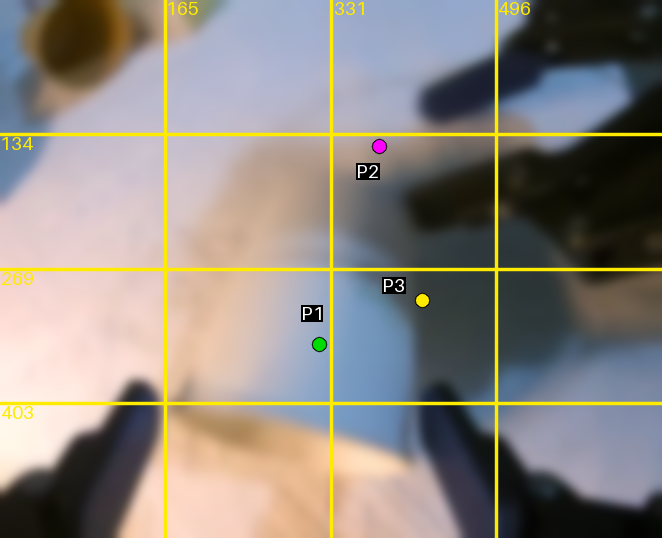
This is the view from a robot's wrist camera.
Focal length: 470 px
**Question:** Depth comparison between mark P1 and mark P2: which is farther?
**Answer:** mark P2

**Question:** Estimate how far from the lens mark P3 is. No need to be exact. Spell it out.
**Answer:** eighteen centimetres

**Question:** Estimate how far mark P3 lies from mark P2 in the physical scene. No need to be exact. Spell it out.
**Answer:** eight centimetres

